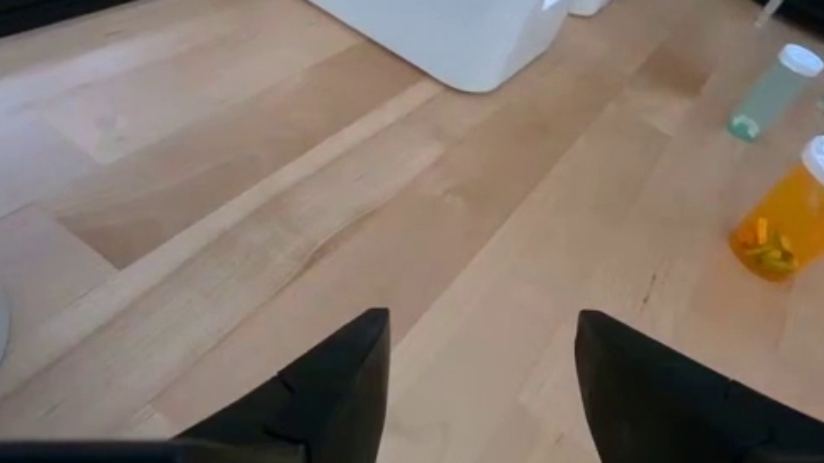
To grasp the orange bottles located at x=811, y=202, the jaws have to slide right.
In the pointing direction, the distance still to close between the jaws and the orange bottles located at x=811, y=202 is 15.3 centimeters.
